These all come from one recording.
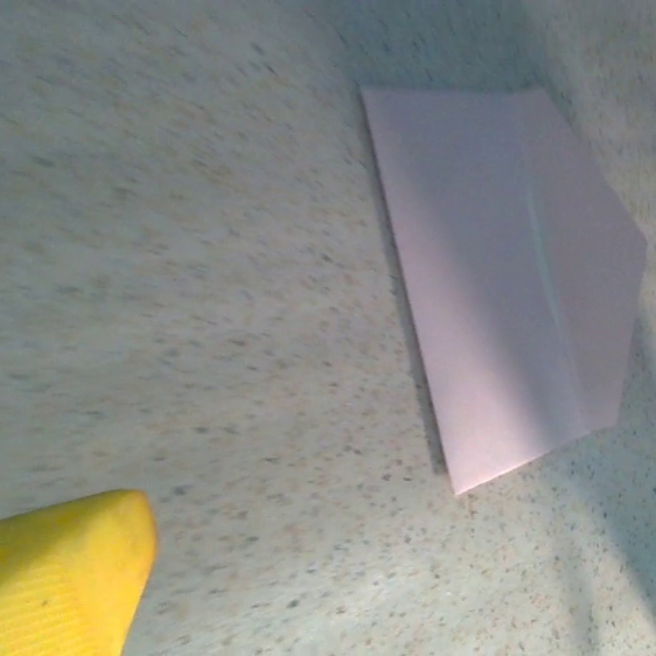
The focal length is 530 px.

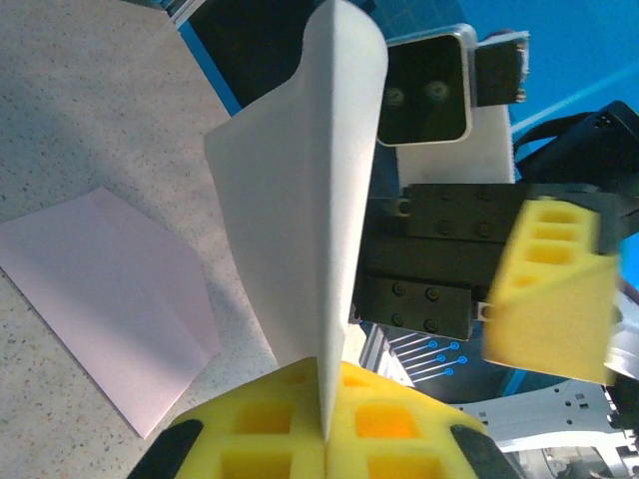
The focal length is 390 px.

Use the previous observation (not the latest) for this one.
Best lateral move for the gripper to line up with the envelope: right.
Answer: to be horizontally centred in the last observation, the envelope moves right.
